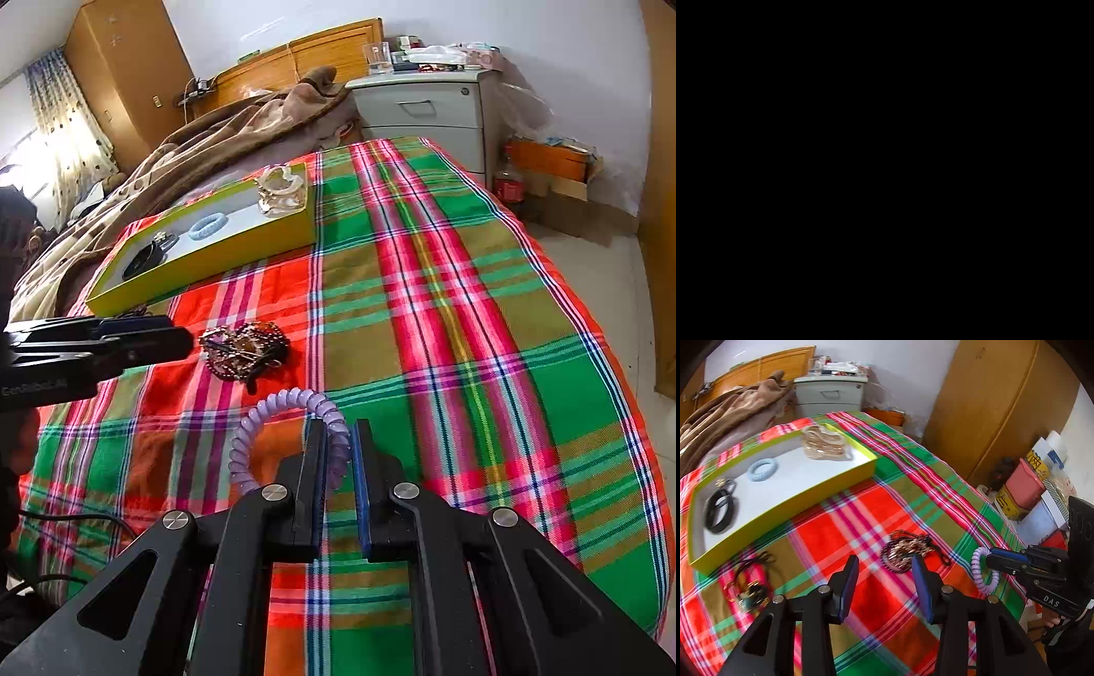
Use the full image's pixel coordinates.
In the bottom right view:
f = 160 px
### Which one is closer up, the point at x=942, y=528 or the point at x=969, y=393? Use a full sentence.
Between the point at x=942, y=528 and the point at x=969, y=393, the one more in the foreground is the point at x=942, y=528.

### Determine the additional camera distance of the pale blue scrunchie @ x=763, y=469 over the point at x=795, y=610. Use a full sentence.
In this image, the pale blue scrunchie @ x=763, y=469 is behind the point at x=795, y=610 by roughly 12.7 cm.

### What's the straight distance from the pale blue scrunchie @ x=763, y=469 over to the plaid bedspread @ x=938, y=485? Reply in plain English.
Straight-line distance, the pale blue scrunchie @ x=763, y=469 to the plaid bedspread @ x=938, y=485: 29.3 cm.

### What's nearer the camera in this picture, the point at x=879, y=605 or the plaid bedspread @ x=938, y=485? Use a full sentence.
Comparing how far the point at x=879, y=605 and the plaid bedspread @ x=938, y=485 are from the camera, the nearer is the point at x=879, y=605.

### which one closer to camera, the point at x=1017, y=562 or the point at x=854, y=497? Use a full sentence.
Measured from the camera, the closer of the point at x=1017, y=562 and the point at x=854, y=497 is the point at x=1017, y=562.

